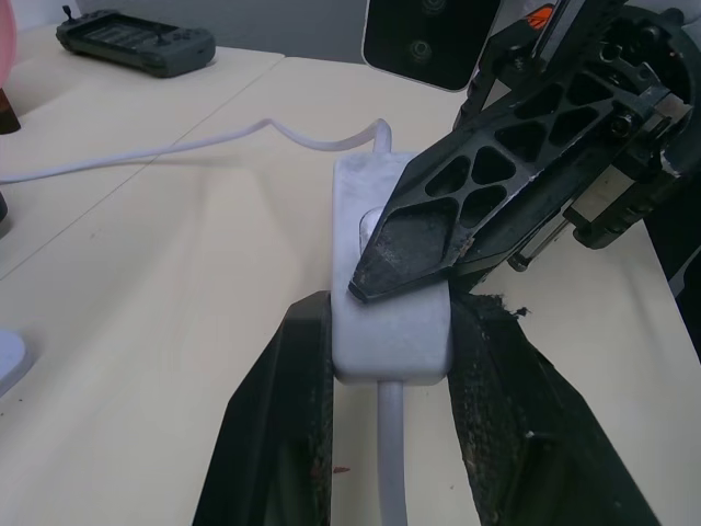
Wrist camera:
estimated depth of the surface at (471, 172): 91 millimetres
depth reading for the surface at (645, 426): 201 millimetres
the surface at (563, 126) or the surface at (140, 231) nearer camera: the surface at (563, 126)
the surface at (609, 267) depth value: 281 millimetres
